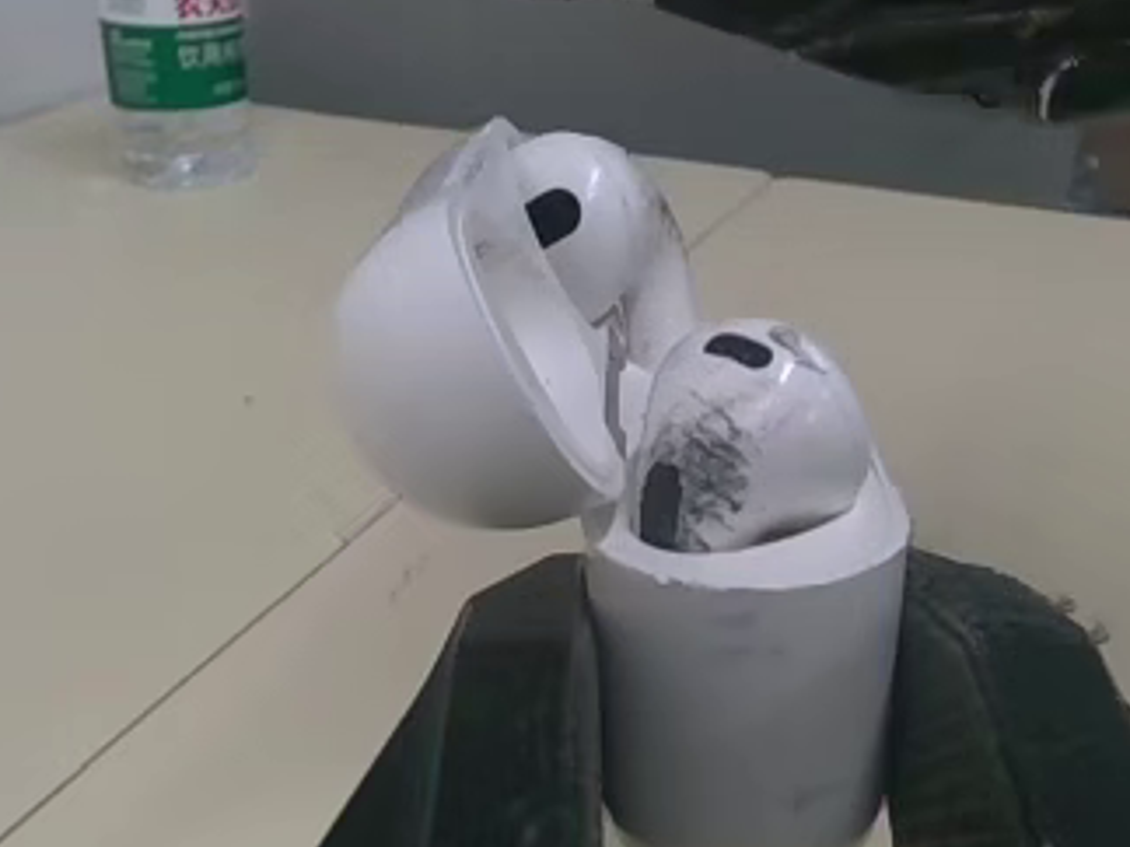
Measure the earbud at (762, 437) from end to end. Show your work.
Actual span ~ 1.3 cm
Opposite edges: (645, 437), (869, 437)
Span in the image = 869 - 645 = 224 px
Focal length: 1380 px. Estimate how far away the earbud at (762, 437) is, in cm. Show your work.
Depth = focal length * actual span / span in the image = 1380 * 1.3 / 224 = 8.0 cm
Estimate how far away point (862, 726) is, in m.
0.08
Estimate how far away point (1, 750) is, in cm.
28.0
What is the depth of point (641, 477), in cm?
8.1
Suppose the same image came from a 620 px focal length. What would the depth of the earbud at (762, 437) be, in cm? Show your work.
Depth = focal length * actual span / span in the image = 620 * 1.3 / 224 = 3.6 cm
